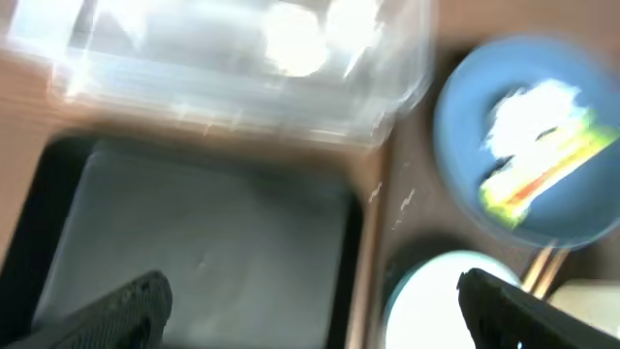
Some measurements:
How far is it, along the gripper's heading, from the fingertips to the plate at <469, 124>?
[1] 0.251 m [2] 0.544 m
[1]
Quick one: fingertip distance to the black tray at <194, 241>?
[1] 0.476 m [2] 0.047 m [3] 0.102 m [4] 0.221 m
[4]
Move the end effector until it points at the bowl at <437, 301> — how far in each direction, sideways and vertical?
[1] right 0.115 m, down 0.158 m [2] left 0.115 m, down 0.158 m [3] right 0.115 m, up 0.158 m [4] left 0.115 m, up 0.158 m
[1]
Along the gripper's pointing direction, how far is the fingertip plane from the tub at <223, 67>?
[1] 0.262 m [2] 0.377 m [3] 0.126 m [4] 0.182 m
[1]
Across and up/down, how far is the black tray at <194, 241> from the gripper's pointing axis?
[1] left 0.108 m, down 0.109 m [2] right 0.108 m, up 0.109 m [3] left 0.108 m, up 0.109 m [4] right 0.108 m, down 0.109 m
[1]
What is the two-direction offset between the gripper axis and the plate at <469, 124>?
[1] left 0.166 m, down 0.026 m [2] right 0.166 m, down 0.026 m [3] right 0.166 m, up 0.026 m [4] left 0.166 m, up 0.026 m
[2]
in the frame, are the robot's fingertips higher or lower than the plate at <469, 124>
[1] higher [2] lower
[2]
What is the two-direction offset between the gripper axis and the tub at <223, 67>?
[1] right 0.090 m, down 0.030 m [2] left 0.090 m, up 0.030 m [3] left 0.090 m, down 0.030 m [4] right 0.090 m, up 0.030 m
[2]
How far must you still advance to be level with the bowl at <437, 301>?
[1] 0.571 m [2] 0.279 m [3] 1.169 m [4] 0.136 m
[4]
